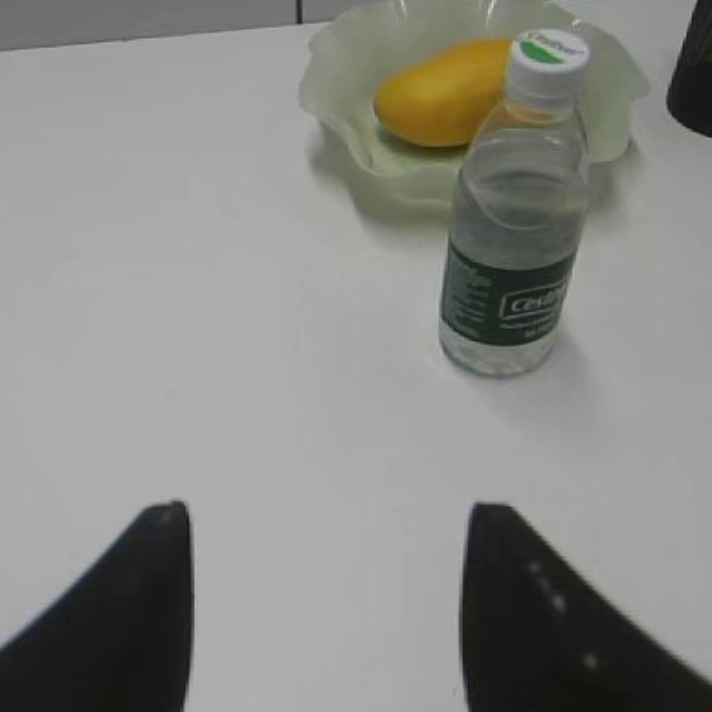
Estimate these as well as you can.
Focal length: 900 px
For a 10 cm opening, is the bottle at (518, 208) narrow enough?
yes
